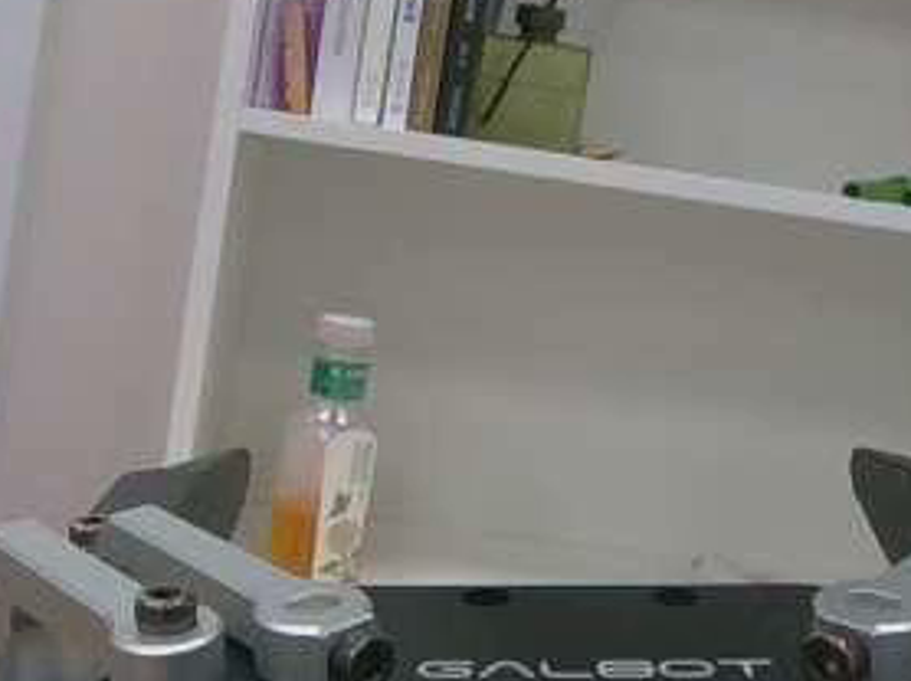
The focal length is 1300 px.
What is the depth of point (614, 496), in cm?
117.2
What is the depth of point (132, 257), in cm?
114.2
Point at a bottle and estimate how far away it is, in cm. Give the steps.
Location: (326, 463)
Edges: (285, 440), (376, 453)
Span in pixels = √((376 − 285)² + (453 − 440)²) = 92 px
Physical span ≈ 6.5 cm
Distance = focal length × physical span / span in pixels = 1300 × 6.5 / 92 = 91.8 cm
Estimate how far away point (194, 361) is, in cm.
89.8
